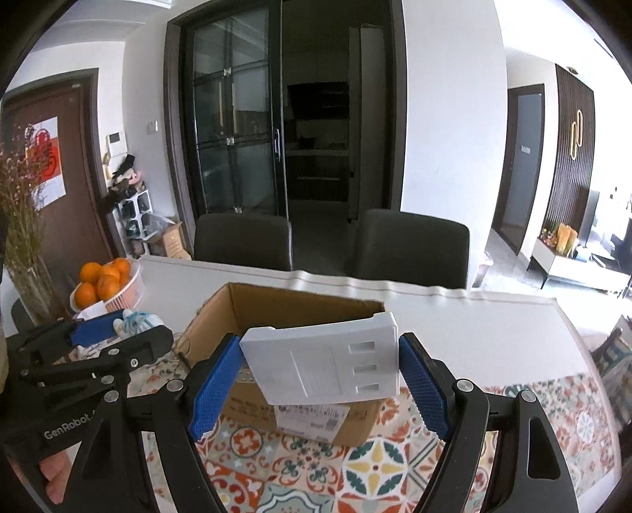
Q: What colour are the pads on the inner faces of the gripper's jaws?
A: The pads are blue.
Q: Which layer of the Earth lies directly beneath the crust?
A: The mantle.
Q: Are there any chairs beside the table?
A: Yes, there are chairs on the far side of the table.
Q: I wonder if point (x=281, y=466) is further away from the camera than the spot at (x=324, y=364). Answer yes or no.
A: yes
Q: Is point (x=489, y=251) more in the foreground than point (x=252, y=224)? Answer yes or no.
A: no
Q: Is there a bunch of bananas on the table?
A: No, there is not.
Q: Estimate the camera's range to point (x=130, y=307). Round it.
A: 49 centimetres
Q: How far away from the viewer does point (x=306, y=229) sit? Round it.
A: 259 centimetres
